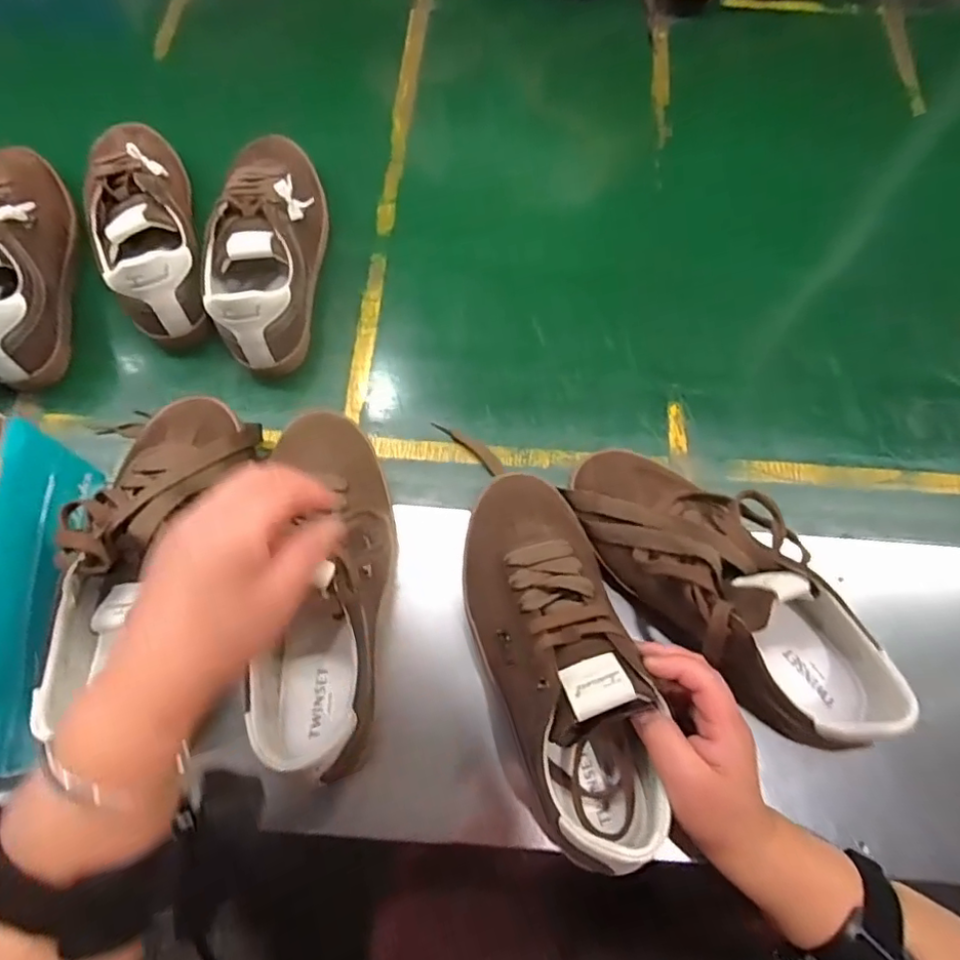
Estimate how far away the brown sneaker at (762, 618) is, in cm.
42.2
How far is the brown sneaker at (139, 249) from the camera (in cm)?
58.4
